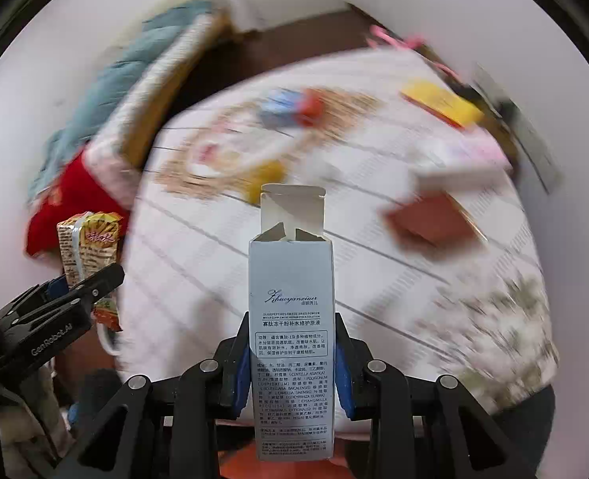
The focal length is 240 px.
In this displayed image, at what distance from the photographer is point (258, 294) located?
0.095 metres

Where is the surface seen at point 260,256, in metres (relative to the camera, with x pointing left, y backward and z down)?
(0.014, -0.098, 0.007)

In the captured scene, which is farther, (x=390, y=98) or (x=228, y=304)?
(x=390, y=98)

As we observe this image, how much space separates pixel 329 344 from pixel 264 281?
36 mm

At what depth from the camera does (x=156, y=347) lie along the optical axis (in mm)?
254

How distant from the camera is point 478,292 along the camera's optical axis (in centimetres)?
16.3

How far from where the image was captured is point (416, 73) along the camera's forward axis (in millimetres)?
282

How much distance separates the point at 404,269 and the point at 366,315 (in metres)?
0.051

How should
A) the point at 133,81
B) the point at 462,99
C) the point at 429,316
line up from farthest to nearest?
the point at 133,81 → the point at 462,99 → the point at 429,316

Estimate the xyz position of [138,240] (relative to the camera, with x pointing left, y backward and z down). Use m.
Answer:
(0.254, -0.340, -0.002)

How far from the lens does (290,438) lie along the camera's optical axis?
0.255 ft

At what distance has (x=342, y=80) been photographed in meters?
0.319

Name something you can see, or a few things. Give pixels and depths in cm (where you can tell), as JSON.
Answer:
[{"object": "pink-white box", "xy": [464, 162], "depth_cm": 17.5}, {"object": "snack bag", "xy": [90, 249]}, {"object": "tall grey-white carton", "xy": [292, 325], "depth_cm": 9.1}, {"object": "brown wrapper", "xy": [433, 222], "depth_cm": 18.4}]

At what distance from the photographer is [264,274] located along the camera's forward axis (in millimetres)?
97

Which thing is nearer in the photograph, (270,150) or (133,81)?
(270,150)

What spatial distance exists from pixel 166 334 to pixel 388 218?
28.0 cm

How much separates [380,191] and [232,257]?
16.9cm

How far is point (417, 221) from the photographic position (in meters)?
0.189
